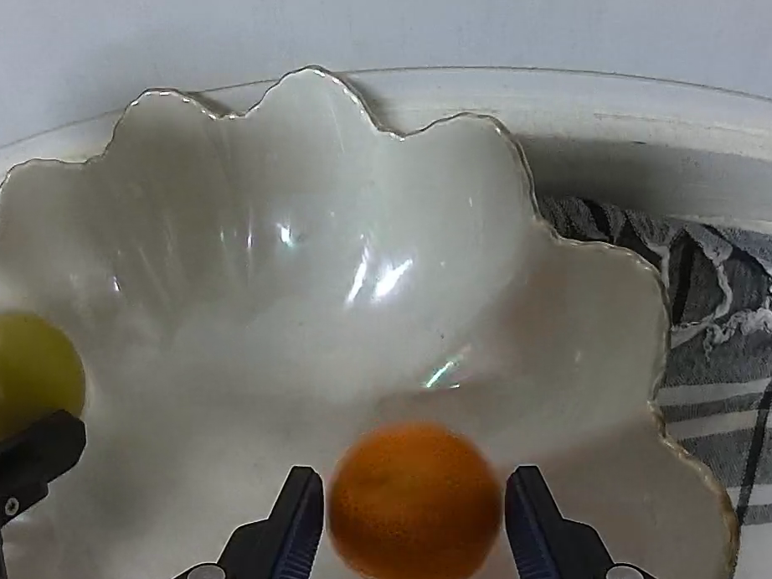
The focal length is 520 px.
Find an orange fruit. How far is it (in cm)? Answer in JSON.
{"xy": [413, 504], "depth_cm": 10.2}
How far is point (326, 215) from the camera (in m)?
0.171
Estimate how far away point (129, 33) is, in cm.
14.1
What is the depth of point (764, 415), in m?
0.171
